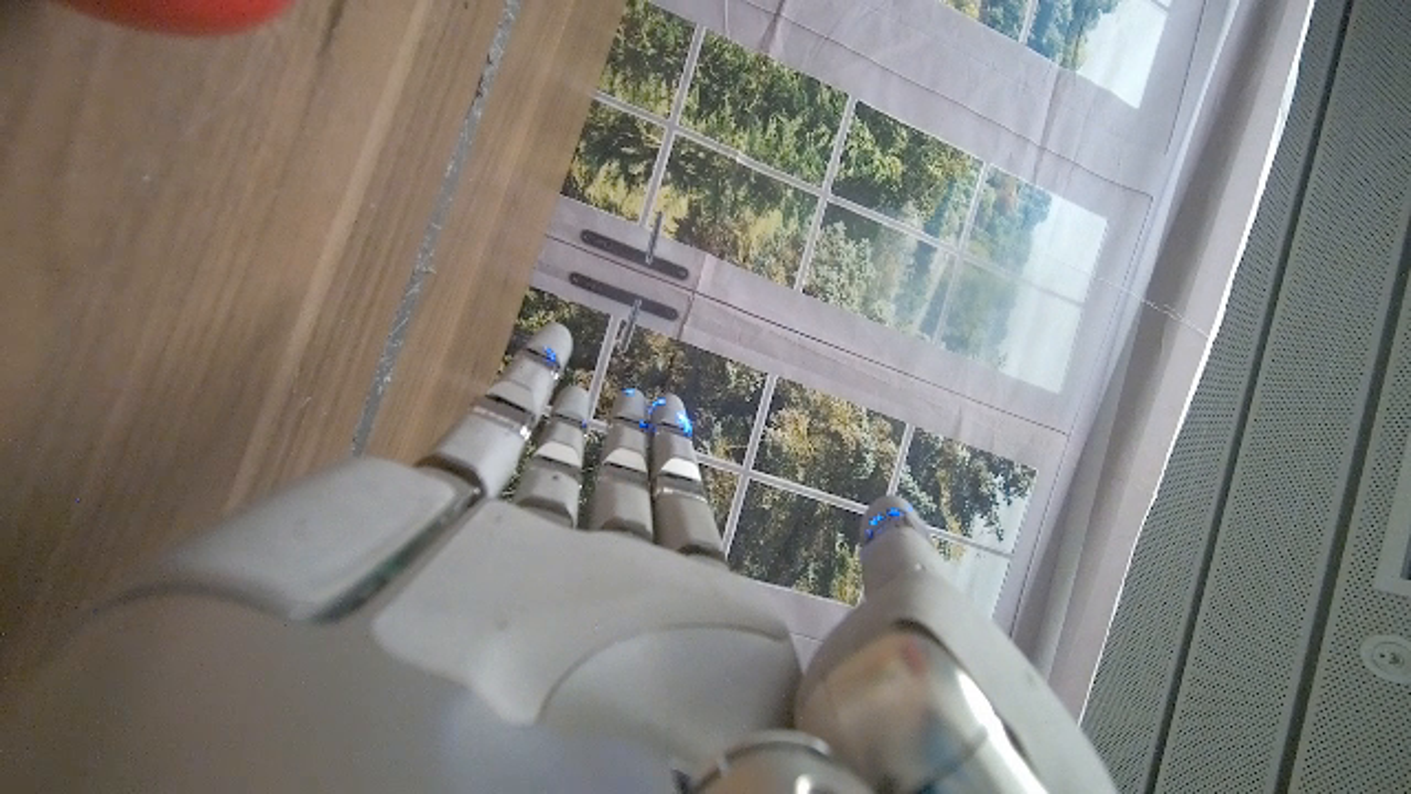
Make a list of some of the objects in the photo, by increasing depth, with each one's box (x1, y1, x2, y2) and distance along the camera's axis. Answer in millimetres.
window print curtain: [516, 0, 1310, 682]; 643 mm
grey perforated metal panel: [1083, 2, 1343, 792]; 1203 mm

